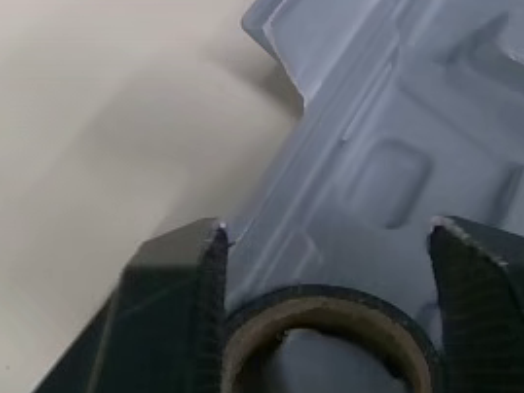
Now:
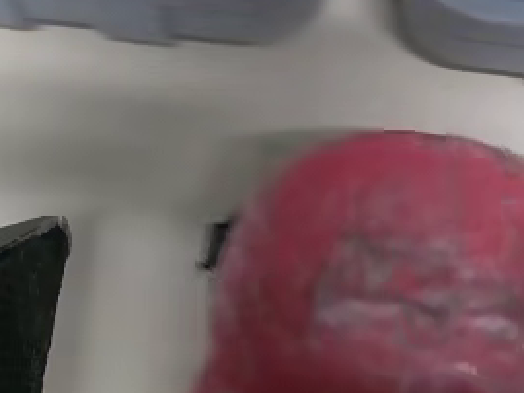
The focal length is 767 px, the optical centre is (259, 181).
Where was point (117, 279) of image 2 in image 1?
out of view
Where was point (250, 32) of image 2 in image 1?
out of view
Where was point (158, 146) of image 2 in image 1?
out of view
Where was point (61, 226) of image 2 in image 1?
on the gripper
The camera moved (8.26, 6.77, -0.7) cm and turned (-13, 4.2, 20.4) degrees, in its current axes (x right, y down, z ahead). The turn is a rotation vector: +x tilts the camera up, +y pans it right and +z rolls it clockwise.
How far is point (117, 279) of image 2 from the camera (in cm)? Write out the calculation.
Same point in image 1: out of view, so can't triangulate
Depth by eye ≈ 11.6 cm
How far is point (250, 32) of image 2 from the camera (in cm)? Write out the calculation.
Same point in image 1: out of view, so can't triangulate
Depth by eye ≈ 12.7 cm
